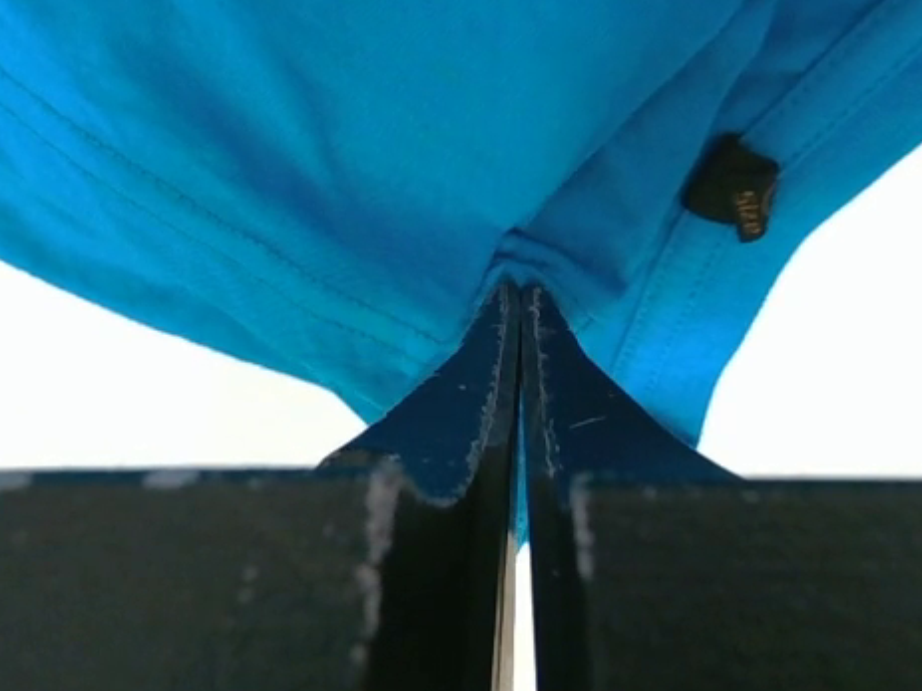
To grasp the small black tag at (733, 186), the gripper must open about 1.4 cm.
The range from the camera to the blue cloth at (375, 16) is 12.1 cm.
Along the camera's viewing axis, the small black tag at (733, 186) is 12.8 cm out.
